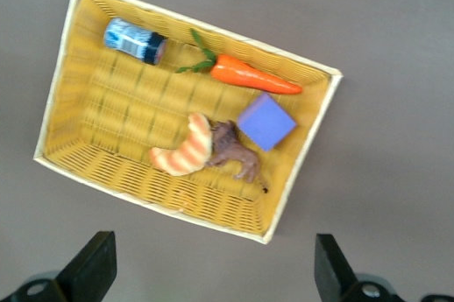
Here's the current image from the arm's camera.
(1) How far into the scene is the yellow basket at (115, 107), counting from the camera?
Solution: The depth is 55.2 centimeters.
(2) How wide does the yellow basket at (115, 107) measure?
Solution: The yellow basket at (115, 107): about 36.9 centimeters.
